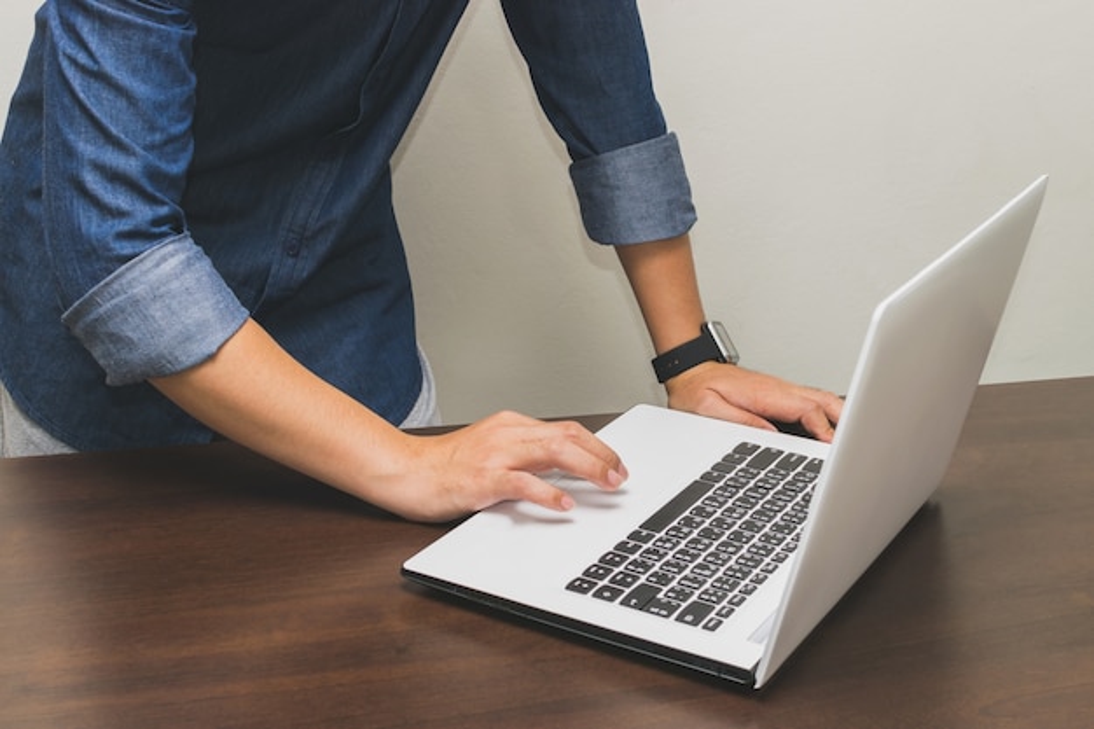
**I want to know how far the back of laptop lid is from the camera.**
4.2 feet from the camera.

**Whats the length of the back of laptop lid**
around 1.1 feet

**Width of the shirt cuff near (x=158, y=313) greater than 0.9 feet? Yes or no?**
no

